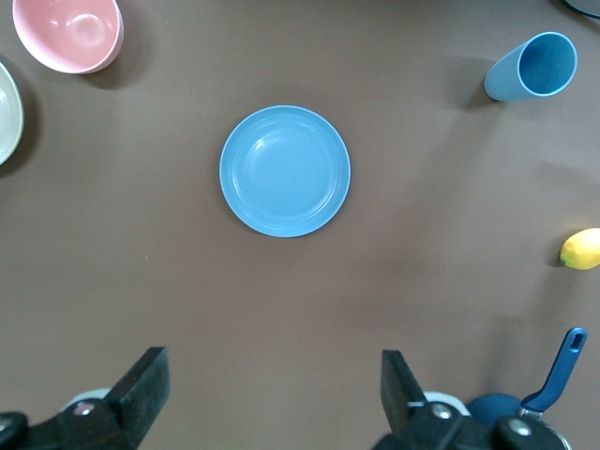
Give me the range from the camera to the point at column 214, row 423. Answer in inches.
The point at column 214, row 423 sits about 25in away.

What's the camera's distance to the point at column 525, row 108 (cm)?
The point at column 525, row 108 sits about 57cm away.

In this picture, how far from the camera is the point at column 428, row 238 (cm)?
Roughly 60cm.

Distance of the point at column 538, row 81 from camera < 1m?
Yes.

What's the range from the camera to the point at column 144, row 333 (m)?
It's roughly 0.61m from the lens.

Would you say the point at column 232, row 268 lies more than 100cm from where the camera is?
No.

